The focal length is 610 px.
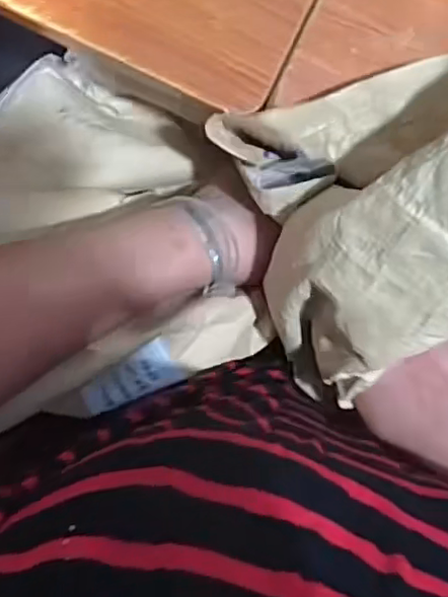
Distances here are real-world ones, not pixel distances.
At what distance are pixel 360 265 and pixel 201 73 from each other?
5.67 inches

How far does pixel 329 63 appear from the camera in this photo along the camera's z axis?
32.9 cm

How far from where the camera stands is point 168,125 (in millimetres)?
434

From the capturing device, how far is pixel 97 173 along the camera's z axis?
1.382ft

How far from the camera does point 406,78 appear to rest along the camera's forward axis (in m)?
0.303

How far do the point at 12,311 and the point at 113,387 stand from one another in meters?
0.102

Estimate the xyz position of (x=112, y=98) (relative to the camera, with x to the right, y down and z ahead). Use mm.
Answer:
(-82, -150, 437)

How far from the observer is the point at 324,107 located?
0.312 metres

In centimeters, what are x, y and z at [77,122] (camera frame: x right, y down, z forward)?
(-10.2, -12.8, 42.4)

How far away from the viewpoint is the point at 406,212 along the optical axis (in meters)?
0.266

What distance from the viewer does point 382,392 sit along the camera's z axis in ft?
1.138

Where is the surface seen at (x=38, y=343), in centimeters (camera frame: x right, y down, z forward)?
(-8.5, 1.6, 30.5)

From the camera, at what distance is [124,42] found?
0.328 meters

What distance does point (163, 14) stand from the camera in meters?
0.325

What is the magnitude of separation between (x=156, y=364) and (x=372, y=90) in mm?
199

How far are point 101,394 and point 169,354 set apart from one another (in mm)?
49
